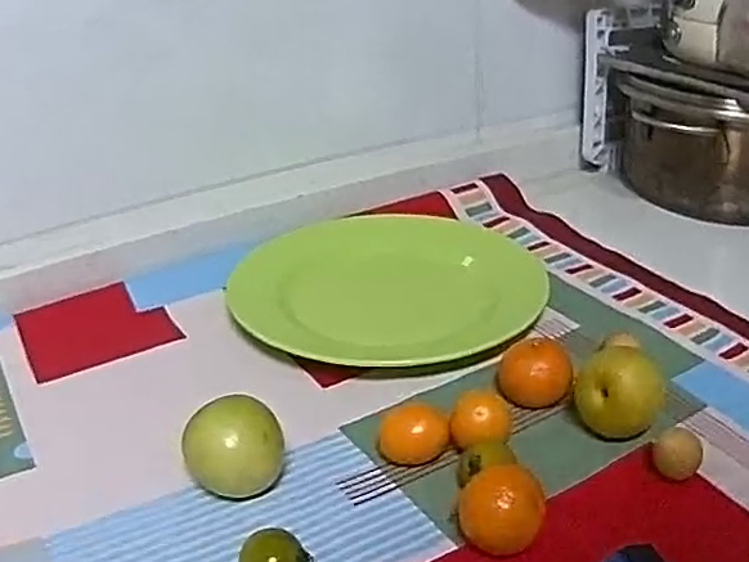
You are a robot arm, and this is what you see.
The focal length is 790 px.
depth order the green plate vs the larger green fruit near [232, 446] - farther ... the green plate
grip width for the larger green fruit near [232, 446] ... 4.9 cm
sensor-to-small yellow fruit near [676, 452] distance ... 35.1 cm
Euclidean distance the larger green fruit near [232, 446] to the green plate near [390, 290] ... 23.3 cm
